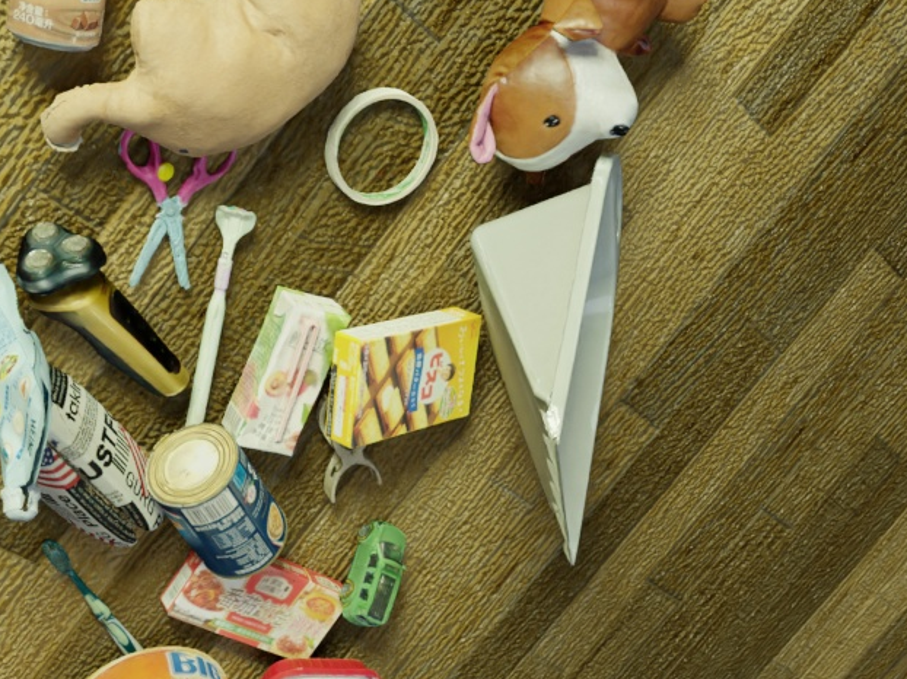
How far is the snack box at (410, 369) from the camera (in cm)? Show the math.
Endpoints: (331, 378), (474, 378)
Actual span ~ 11.1 cm
Span in pixels = 474 - 331 = 143 px
Focal length ~ 1340 px
Distance from the camera = focal length * actual span / span in pixels = 1340 * 11.1 / 143 = 104.0 cm
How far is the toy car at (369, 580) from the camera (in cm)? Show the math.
Endpoints: (389, 522), (360, 626)
Actual span ~ 9.2 cm
Span in pixels = sqrt((389 - 360)**2 + (626 - 522)**2) = 108 px
Distance from the camera = focal length * actual span / span in pixels = 1340 * 9.2 / 108 = 114.1 cm
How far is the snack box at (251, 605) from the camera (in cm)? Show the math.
Endpoints: (178, 569), (332, 626)
Actual span ~ 13.8 cm
Span in pixels = sqrt((332 - 178)**2 + (626 - 569)**2) = 164 px
Distance from the camera = focal length * actual span / span in pixels = 1340 * 13.8 / 164 = 112.8 cm
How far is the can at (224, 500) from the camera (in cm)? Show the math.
Endpoints: (170, 433), (263, 568)
Actual span ~ 12.5 cm
Span in pixels = sqrt((263 - 170)**2 + (568 - 433)**2) = 164 px
Distance from the camera = focal length * actual span / span in pixels = 1340 * 12.5 / 164 = 102.1 cm
